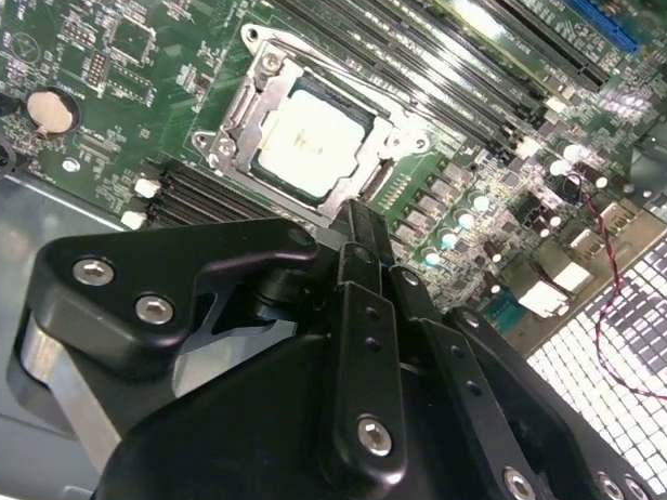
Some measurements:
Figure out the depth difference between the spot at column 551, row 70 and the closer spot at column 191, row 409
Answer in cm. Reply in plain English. Approximately 13.9 centimetres.
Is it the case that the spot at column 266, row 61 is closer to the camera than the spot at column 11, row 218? yes
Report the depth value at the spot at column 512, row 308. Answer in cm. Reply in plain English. 26.5 centimetres.
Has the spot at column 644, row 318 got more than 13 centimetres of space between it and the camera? yes
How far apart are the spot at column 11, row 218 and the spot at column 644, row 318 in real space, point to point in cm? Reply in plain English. Straight line: 32.1 centimetres.
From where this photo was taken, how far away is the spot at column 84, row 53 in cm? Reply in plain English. It's 19.4 centimetres away.
